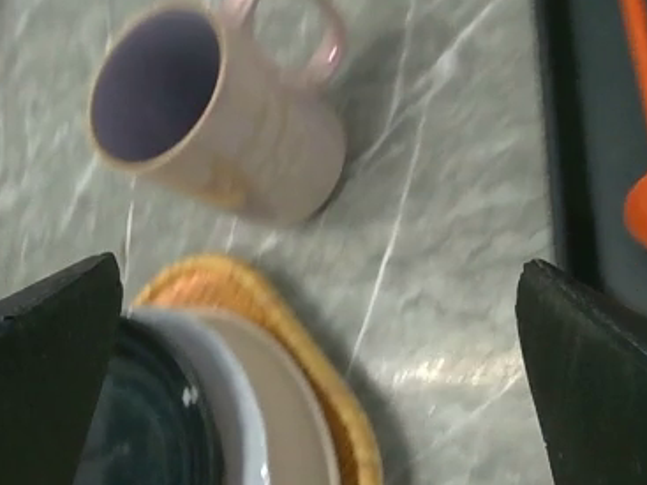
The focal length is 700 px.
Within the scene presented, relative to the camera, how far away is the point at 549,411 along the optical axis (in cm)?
12.7

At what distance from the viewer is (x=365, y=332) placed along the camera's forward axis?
1.188 feet

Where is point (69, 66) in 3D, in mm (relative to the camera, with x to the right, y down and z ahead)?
(-204, -142, 550)

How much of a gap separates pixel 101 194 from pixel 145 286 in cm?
8.7

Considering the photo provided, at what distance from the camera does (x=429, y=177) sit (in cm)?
36.3

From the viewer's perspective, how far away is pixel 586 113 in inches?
12.81

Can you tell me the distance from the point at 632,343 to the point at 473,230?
9.90 inches

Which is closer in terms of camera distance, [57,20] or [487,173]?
[487,173]

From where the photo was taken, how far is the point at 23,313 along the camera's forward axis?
0.11 metres

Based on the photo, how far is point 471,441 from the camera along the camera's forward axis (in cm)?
32.2

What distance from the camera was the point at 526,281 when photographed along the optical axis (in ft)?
0.47

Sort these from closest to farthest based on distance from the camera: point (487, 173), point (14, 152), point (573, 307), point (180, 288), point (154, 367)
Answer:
point (573, 307)
point (154, 367)
point (487, 173)
point (180, 288)
point (14, 152)

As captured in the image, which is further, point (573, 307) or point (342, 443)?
point (342, 443)

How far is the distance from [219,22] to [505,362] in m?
0.20

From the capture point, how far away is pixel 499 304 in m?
0.33

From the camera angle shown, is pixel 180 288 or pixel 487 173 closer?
pixel 487 173

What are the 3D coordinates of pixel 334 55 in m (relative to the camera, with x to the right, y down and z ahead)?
(0.006, -0.104, 0.379)

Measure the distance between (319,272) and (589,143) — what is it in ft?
0.51

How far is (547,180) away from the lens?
1.006 ft

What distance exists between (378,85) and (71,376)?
300mm

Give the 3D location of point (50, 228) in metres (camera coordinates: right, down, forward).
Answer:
(-0.201, -0.011, 0.514)

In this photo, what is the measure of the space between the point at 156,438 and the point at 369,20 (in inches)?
10.20

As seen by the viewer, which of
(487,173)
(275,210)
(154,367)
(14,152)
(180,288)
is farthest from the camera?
(14,152)
